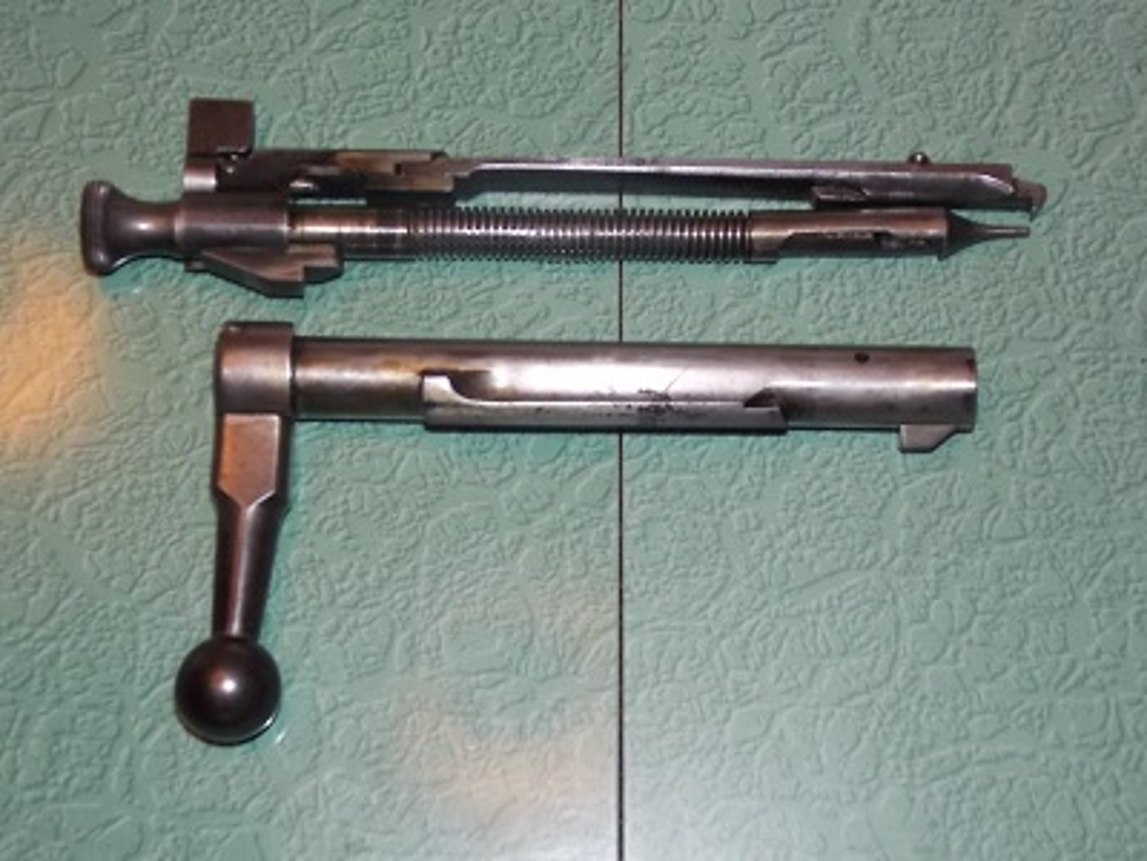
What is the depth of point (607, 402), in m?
0.45
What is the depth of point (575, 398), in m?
0.45
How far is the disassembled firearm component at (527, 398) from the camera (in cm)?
45.8
